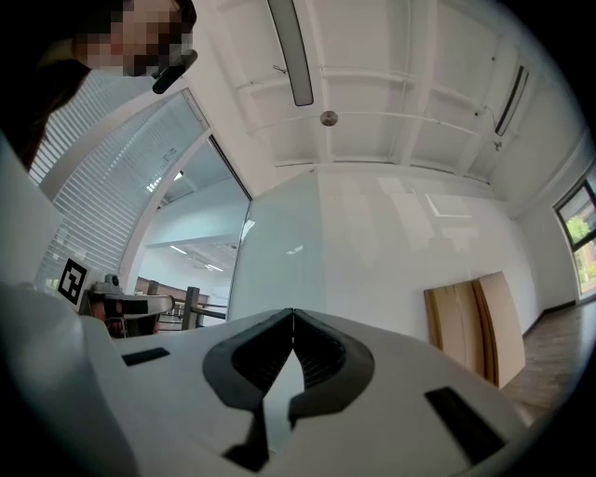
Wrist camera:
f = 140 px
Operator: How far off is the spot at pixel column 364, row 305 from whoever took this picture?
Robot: 1.19 meters
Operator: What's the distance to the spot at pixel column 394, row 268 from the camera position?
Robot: 1.27 meters
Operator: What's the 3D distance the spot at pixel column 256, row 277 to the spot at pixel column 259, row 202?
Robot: 0.87 meters
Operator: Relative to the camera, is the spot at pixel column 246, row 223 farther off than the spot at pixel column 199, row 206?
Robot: nope
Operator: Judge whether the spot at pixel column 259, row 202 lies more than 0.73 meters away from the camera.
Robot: yep
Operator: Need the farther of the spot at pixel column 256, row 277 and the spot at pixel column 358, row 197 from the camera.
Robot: the spot at pixel column 358, row 197
